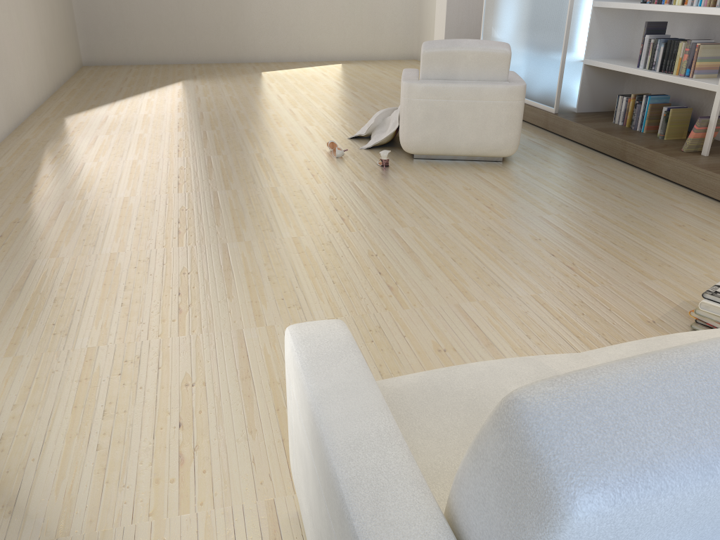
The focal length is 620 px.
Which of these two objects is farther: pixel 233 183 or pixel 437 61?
pixel 437 61

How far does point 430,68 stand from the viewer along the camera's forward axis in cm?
447

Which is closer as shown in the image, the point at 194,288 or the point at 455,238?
the point at 194,288

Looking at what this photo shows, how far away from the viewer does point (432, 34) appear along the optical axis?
995 cm

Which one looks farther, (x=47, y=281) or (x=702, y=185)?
(x=702, y=185)

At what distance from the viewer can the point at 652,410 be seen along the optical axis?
643 mm

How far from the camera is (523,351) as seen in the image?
2.29 m

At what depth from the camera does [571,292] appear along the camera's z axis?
108 inches

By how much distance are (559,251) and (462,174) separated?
4.62ft

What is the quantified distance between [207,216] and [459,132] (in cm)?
200

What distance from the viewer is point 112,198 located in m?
3.83

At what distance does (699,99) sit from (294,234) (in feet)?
11.6

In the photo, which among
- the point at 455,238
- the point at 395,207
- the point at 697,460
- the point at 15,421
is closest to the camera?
the point at 697,460

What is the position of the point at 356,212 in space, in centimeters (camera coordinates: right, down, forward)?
(-2, -33, 364)

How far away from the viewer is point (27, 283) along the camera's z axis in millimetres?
2761

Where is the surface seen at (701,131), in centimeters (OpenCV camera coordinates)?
(234, -95, 427)

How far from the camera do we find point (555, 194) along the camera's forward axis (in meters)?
4.00

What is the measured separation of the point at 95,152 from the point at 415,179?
99.0 inches

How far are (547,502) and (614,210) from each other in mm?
3445

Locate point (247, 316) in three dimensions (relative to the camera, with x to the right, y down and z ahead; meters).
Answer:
(-0.45, 0.19, 2.51)

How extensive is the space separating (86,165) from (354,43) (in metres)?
6.91

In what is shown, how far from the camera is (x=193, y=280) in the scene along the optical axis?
281 centimetres

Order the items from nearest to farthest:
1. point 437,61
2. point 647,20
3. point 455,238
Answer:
point 455,238
point 437,61
point 647,20
